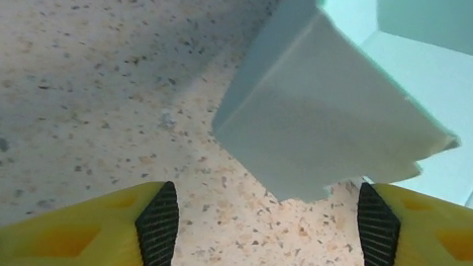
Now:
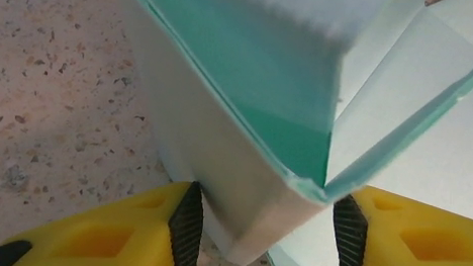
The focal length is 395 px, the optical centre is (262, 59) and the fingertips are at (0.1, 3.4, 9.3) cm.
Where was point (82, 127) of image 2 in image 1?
[212, 95]
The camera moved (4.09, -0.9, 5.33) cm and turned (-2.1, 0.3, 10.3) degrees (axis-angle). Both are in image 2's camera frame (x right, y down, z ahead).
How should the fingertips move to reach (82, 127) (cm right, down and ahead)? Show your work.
In image 1: (212, 95)
Lens distortion: small
Corrected for the turn = (212, 95) rotated by (2.1, -0.3, -10.3) degrees = (216, 89)
Shift in x = 216 - 82 = 134 px
Pixels from centre = 216 - 262 = -46 px
Depth = (focal length * move right - pixels from centre * move ahead) / shift = (395 * 4.09 - (-46) * 5.33) / 134 = (1615.55 - (-245.18)) / 134 = 1860.73 / 134 = 13.9 cm
Right of the camera = (x - centre x) * depth / focal length = (82 - 262) * 13.9 / 395 = -6.3 cm
Down from the camera = (y - centre y) * depth / focal length = (127 - 59) * 13.9 / 395 = 2.4 cm
Offset = (right, down, depth) - fingertips = (-6.3, 2.4, 13.9) - (0.1, 3.4, 9.3) = (-6.4, -1.0, 4.6) cm
Between the fingers? no
